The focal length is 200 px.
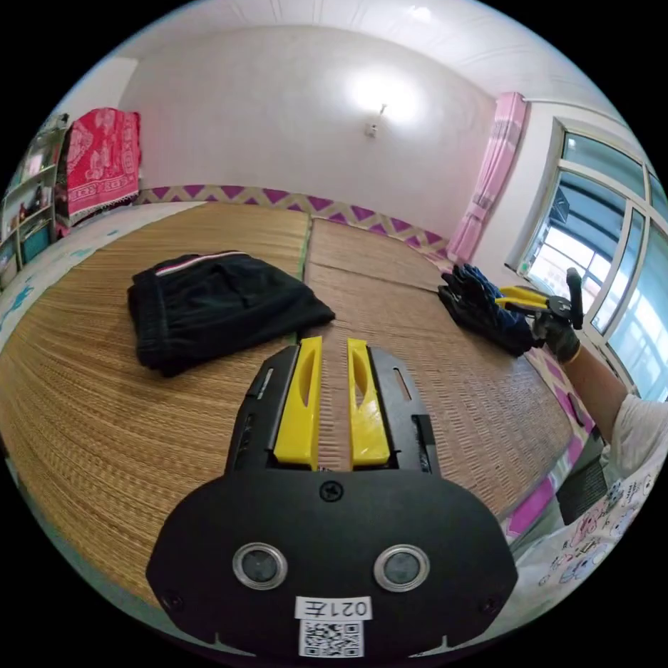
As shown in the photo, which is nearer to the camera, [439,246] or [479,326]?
[479,326]

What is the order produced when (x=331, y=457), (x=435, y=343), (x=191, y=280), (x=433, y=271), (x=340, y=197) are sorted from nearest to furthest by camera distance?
(x=331, y=457) → (x=191, y=280) → (x=435, y=343) → (x=433, y=271) → (x=340, y=197)

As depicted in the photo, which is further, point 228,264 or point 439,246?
point 439,246

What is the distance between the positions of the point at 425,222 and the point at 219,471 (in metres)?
2.276

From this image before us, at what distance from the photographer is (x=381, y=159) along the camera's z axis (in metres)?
1.330

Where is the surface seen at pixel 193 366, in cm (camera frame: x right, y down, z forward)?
(-22.0, 4.9, 26.7)

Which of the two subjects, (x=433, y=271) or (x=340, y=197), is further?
(x=340, y=197)

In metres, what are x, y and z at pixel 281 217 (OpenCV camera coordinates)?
(-0.365, -0.814, 1.240)

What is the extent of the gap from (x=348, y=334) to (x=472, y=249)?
6.408ft

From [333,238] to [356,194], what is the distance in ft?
2.828

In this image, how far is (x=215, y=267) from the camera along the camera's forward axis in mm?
378

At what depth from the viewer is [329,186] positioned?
4.881ft

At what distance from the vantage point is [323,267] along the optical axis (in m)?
0.695

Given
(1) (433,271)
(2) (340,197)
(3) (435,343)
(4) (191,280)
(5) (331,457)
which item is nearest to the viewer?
(5) (331,457)

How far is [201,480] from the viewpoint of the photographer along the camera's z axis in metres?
0.158

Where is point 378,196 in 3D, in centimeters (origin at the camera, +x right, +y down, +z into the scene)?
(39.7, -126.1, 156.4)

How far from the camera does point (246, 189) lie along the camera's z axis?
1405 mm

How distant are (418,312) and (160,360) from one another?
675mm

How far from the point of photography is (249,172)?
4.281 ft

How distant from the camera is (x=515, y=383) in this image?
0.457 metres

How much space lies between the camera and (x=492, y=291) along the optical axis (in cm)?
55.9

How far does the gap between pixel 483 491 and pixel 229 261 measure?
681 mm

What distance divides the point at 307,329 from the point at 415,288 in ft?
1.925
